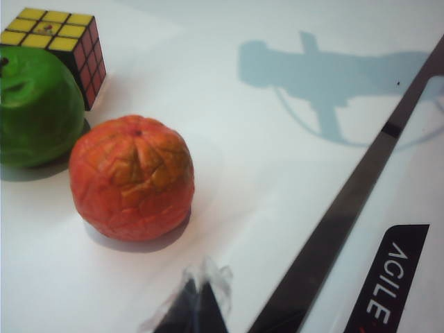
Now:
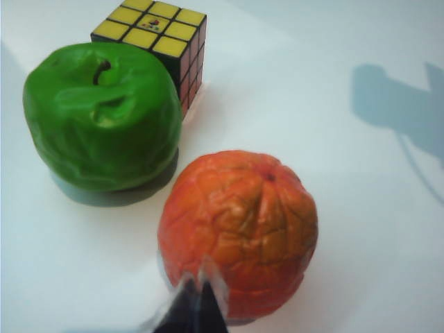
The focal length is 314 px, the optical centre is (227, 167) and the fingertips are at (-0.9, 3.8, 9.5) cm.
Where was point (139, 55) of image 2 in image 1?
[33, 51]
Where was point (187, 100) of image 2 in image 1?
[92, 88]
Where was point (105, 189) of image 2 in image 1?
[25, 162]
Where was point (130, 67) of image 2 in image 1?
[27, 61]
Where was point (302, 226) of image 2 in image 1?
[174, 156]
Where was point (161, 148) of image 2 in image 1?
[65, 120]
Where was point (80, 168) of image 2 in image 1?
[1, 145]
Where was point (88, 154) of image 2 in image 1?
[3, 130]
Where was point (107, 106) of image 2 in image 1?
[10, 91]
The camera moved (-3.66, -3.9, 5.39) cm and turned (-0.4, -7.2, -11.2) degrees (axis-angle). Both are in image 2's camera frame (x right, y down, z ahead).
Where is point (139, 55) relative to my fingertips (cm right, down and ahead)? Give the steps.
Same point in image 1: (33, 51)
Lens distortion: small
With the camera's turn undone = (33, 51) rotated by (0.4, 7.2, 11.2) degrees = (107, 26)
Parallax in x = 107 − 139 = -32 px
Pixels from centre = 107 − 227 = -120 px
Depth = (focal length × move right − pixels from centre × move ahead) / parallax = (314 × (-3.66) − (-120) × 5.39) / (-32) = (-1149.24 − (-646.8)) / (-32) = -502.44 / (-32) = 15.7 cm
Right of the camera = (x − centre x) × depth / focal length = (139 − 227) × 15.7 / 314 = -4.4 cm
Down from the camera = (y − centre y) × depth / focal length = (55 − 167) × 15.7 / 314 = -5.6 cm
From the fingertips = (right, down, depth) − fingertips = (-4.4, -5.6, 15.7) − (-0.9, 3.8, 9.5) = (-3.5, -9.4, 6.2) cm
If I closed now, would that point be between the fingertips? no
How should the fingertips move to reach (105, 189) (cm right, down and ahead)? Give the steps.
Same point in image 1: (25, 162)
Lens distortion: small
With the camera's turn undone = (25, 162) rotated by (0.4, 7.2, 11.2) degrees = (81, 127)
Parallax in y = 127 − 189 = -62 px
Pixels from centre = 127 − 167 = -40 px
Depth = (focal length × move down − pixels from centre × move ahead) / parallax = (314 × (-3.9) − (-40) × 5.39) / (-62) = (-1224.6 − (-215.6)) / (-62) = -1009 / (-62) = 16.3 cm
Right of the camera = (x − centre x) × depth / focal length = (105 − 227) × 16.3 / 314 = -6.3 cm
Down from the camera = (y − centre y) × depth / focal length = (189 − 167) × 16.3 / 314 = 1.1 cm
From the fingertips = (right, down, depth) − fingertips = (-6.3, 1.1, 16.3) − (-0.9, 3.8, 9.5) = (-5.4, -2.7, 6.8) cm
If I closed now, would that point be between the fingertips? no
